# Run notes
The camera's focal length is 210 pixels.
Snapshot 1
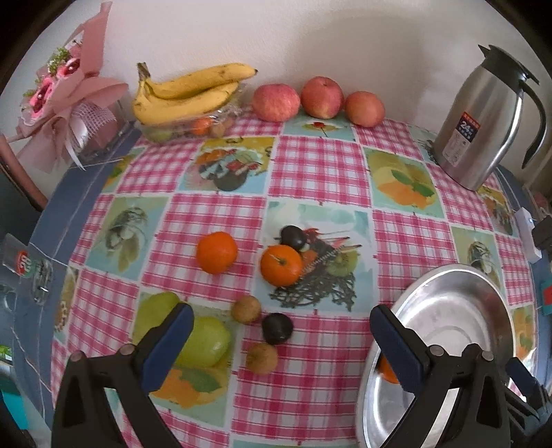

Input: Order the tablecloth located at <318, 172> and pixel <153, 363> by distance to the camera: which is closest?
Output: pixel <153, 363>
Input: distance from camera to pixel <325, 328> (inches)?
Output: 6.9
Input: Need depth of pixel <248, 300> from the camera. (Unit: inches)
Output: 6.7
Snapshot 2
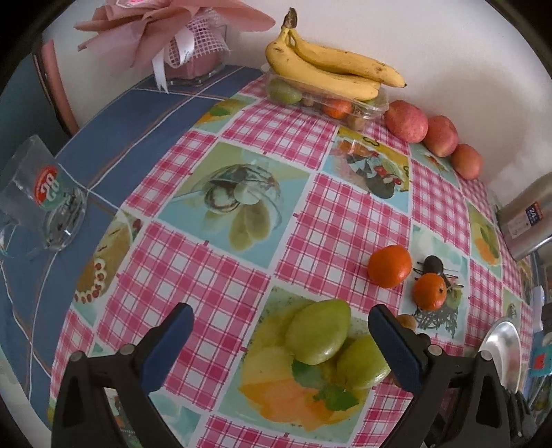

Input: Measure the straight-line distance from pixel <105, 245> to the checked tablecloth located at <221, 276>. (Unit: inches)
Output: 4.9
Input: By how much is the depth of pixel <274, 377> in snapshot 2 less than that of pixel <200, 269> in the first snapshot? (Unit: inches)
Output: 2.6
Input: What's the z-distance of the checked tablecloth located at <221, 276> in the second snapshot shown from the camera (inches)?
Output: 6.4
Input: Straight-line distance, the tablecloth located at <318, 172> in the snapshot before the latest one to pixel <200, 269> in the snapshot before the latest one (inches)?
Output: 7.1
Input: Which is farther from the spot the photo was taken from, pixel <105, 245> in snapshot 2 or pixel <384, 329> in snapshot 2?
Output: pixel <105, 245> in snapshot 2
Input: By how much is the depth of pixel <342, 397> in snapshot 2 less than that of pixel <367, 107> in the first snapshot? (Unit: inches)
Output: 5.6
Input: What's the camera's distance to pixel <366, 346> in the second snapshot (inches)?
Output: 5.0
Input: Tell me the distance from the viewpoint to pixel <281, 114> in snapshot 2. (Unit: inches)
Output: 10.1
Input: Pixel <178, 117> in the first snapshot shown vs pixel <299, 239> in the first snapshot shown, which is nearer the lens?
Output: pixel <299, 239> in the first snapshot shown
